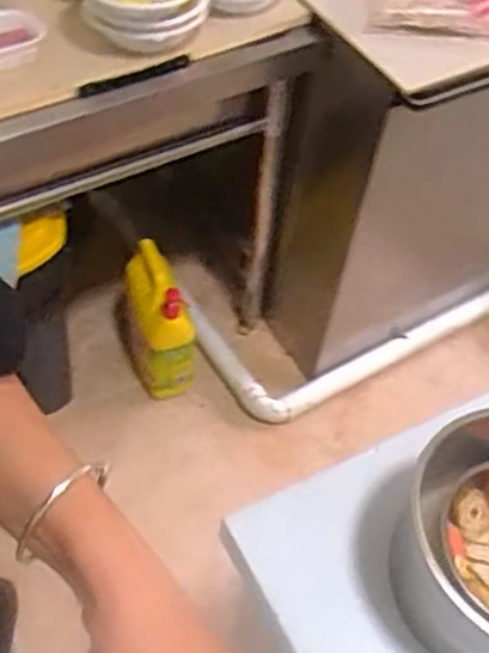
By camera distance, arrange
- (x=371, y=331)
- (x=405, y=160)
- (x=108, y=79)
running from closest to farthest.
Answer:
(x=108, y=79) < (x=405, y=160) < (x=371, y=331)

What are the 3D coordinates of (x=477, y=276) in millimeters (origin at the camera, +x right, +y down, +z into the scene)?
(507, -108, 1727)

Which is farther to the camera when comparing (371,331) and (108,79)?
(371,331)

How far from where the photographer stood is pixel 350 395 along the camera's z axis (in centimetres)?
169.8

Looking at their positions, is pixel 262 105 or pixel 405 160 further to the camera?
pixel 405 160

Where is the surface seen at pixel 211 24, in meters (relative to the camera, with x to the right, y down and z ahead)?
(-0.051, -0.455, 1.192)

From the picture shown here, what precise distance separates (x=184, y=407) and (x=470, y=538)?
1.092m

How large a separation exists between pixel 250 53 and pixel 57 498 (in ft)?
3.177

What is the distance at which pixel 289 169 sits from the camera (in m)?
1.448

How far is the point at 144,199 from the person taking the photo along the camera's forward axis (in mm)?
1747

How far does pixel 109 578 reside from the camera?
35.6 cm

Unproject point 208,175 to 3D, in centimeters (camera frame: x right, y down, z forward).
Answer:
(-7.4, -31.1, 162.5)

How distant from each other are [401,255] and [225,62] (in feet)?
2.089

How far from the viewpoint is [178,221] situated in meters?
1.755

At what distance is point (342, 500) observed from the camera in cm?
74.4

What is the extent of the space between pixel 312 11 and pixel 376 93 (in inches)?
6.48

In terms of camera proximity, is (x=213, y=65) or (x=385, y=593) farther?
(x=213, y=65)

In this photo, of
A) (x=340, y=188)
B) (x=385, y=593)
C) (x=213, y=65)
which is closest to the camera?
(x=385, y=593)

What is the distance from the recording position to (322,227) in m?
1.501

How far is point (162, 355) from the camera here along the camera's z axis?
1.556 meters

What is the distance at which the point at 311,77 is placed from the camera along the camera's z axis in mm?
1215

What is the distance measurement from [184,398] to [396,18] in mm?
894

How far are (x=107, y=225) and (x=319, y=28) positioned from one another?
779 millimetres
